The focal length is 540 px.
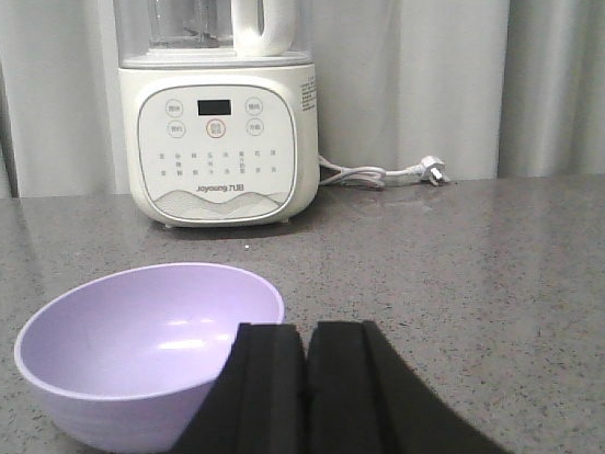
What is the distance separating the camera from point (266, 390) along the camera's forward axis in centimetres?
8.9

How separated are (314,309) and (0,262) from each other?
0.310 metres

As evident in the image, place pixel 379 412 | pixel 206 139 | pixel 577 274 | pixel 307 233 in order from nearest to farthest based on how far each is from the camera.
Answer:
pixel 379 412, pixel 577 274, pixel 206 139, pixel 307 233

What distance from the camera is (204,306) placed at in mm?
343

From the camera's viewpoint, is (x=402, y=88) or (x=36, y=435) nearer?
(x=36, y=435)

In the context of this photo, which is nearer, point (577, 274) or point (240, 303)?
point (240, 303)

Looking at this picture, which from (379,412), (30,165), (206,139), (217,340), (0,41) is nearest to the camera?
(379,412)

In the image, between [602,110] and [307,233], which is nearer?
[307,233]

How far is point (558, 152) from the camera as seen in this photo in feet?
2.436

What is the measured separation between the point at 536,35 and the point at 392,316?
1.612ft

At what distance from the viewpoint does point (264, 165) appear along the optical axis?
519mm

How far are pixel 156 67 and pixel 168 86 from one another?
24 millimetres

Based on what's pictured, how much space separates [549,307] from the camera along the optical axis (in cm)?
40.2

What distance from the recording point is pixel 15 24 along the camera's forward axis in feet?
2.092

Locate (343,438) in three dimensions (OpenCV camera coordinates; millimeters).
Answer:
(6, 30, 78)

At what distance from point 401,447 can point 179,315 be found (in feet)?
0.939

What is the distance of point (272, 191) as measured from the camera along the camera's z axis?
528mm

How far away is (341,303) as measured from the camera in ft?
1.364

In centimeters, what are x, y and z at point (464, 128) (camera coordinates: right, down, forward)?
(21.3, -13.0, 71.4)

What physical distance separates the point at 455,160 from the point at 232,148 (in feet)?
1.134

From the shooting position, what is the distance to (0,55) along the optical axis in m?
0.644

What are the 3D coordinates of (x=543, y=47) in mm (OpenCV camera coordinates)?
(309, -231, 697)

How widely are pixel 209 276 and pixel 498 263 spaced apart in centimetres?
26.4
